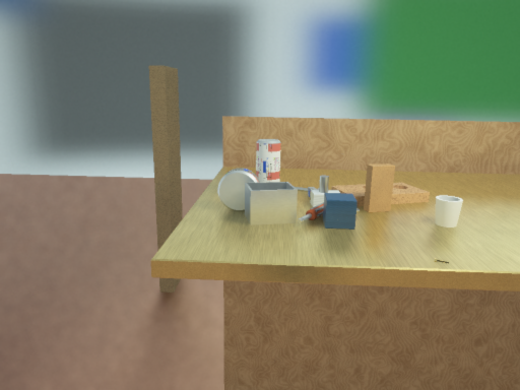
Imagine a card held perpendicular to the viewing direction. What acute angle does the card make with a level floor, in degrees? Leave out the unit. 76
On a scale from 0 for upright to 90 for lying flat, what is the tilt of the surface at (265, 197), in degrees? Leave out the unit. 0
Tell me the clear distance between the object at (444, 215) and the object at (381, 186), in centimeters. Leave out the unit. 8.9
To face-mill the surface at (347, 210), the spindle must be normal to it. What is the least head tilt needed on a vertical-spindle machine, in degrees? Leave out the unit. 90
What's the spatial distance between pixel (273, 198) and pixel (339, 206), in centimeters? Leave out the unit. 11.8
